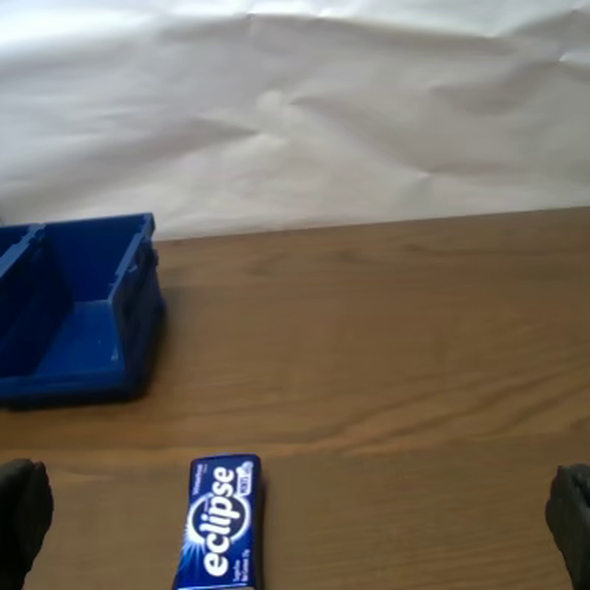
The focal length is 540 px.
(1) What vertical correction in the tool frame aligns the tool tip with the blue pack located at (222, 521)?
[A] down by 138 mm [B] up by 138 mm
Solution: [A] down by 138 mm
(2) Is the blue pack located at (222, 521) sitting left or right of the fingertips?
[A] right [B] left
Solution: [B] left
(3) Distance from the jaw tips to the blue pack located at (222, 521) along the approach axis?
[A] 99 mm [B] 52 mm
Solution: [A] 99 mm
